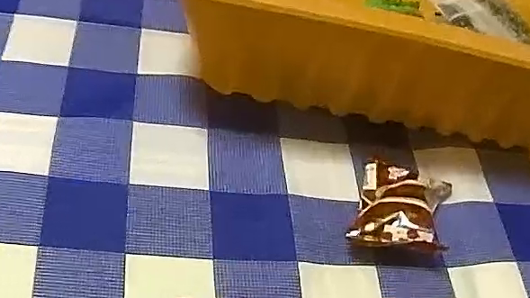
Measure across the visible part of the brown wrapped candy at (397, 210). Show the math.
Actual size ~ 2.7 cm
Edges: (359, 200), (433, 220)
Size in pixels = sqrt((433 - 359)**2 + (220 - 200)**2) = 77 px
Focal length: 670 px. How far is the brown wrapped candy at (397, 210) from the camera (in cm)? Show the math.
Distance = focal length * actual size / size in pixels = 670 * 2.7 / 77 = 23.5 cm
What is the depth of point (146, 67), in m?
0.259
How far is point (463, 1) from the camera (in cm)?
30.6
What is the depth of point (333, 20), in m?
0.204
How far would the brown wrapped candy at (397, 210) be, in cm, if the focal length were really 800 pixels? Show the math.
Distance = focal length * actual size / size in pixels = 800 * 2.7 / 77 = 28.1 cm
